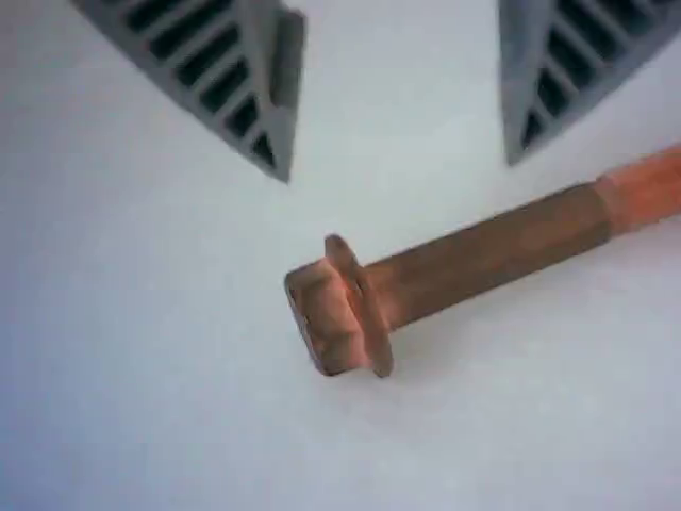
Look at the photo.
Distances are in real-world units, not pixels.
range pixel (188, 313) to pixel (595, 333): 16.2 centimeters
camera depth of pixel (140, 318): 17.5 centimeters
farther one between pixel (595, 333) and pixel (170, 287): pixel (595, 333)
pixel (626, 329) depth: 19.8 centimeters
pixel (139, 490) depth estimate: 21.1 centimeters
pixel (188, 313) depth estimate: 17.8 centimeters
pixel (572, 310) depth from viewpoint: 19.6 centimeters
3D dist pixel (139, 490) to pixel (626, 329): 21.6 centimeters
